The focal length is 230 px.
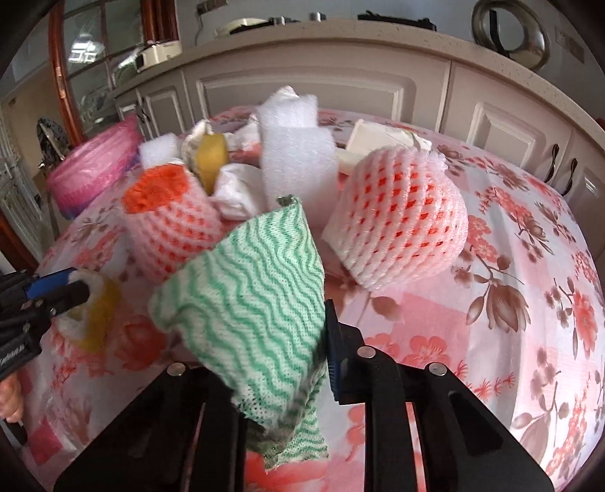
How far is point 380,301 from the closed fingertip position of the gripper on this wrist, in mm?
51

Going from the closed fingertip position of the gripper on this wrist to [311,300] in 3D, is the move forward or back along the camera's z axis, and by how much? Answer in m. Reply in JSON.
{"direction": "back", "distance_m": 0.030}

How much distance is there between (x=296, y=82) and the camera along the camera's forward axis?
43.4 centimetres

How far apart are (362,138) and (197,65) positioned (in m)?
0.623

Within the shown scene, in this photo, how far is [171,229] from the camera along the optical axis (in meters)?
0.130

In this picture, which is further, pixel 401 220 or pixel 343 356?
pixel 401 220

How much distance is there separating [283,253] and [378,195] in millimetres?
62

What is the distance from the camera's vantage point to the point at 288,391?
0.074 m

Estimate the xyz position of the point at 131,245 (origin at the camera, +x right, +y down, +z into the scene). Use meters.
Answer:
(-0.128, -0.004, 0.138)

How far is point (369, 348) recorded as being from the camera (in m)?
0.081

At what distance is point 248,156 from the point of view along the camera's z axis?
28.5 cm

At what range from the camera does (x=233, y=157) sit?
0.942ft

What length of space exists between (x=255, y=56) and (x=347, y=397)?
2.073 feet

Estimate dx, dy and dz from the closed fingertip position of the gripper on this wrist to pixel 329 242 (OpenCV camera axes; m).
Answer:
(0.014, -0.041, 0.009)

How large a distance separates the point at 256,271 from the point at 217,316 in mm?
23

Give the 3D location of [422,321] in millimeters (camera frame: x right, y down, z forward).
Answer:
(76, 46, 134)

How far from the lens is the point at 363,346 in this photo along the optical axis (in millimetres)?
86

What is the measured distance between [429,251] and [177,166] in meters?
0.175

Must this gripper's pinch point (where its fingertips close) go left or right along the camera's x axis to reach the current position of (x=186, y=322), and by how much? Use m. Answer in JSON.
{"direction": "left", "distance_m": 0.043}

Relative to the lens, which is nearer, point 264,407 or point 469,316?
point 264,407

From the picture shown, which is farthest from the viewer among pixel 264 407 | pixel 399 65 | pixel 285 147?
pixel 399 65

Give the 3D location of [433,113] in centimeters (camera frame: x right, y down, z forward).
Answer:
(25.1, -26.7, 34.7)

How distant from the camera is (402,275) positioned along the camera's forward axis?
129 mm

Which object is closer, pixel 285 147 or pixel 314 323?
pixel 314 323

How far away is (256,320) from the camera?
79 millimetres

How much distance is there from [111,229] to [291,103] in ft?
0.826

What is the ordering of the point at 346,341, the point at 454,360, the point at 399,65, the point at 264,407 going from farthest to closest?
the point at 399,65 → the point at 454,360 → the point at 346,341 → the point at 264,407
